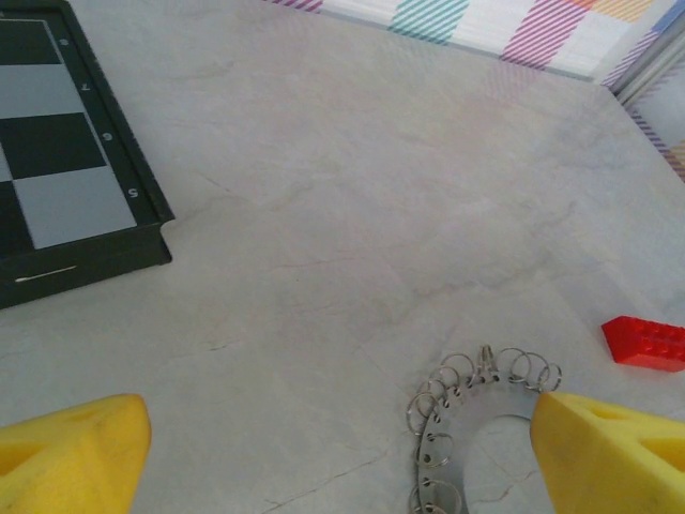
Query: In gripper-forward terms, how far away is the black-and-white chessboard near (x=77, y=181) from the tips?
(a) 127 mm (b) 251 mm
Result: a
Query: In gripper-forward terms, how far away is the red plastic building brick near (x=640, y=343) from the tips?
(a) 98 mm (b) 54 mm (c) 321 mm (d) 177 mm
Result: d
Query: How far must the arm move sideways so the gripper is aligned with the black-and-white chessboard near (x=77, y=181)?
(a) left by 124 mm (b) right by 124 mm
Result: a
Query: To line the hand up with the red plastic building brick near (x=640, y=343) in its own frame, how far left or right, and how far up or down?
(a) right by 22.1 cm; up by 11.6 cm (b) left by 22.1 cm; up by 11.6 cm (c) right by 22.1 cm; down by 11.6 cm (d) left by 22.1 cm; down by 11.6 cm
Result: c
